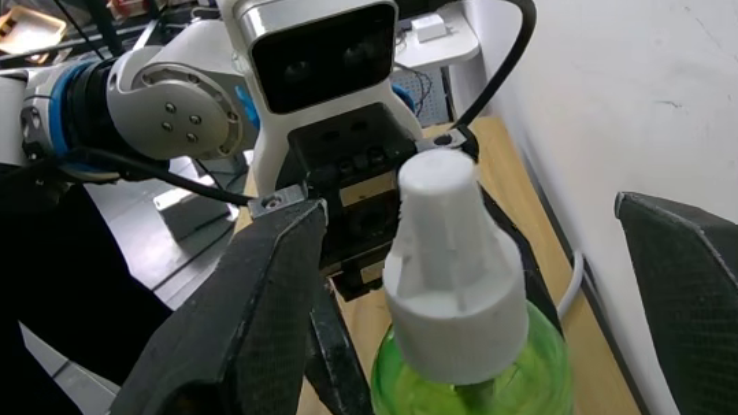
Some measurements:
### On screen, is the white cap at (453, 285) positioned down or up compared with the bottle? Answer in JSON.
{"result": "up"}

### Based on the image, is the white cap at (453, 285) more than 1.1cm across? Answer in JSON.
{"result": true}

